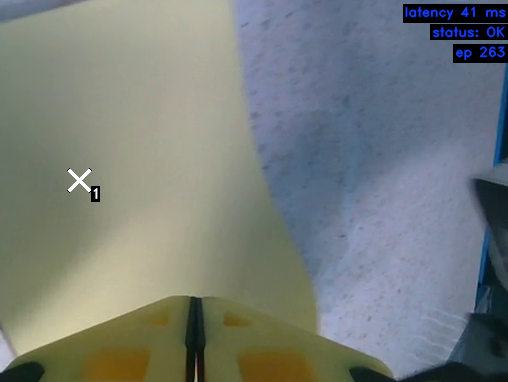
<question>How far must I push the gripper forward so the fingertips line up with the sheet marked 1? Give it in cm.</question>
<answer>2.3 cm.</answer>
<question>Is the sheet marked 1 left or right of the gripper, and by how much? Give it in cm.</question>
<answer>2.9 cm left.</answer>
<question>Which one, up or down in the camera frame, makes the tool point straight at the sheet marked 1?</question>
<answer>Up.</answer>
